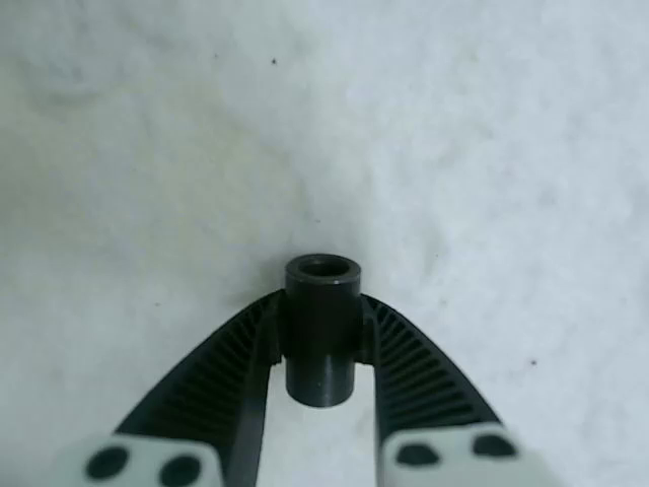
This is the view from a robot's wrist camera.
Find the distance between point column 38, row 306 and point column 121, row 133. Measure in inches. ~2.7in
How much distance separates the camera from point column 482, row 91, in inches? 5.5in.
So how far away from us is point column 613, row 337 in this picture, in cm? 17.1cm, roughly.
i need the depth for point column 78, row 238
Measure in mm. Maybe 149mm.
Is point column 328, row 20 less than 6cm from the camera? No
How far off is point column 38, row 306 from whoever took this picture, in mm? Close to 156mm.
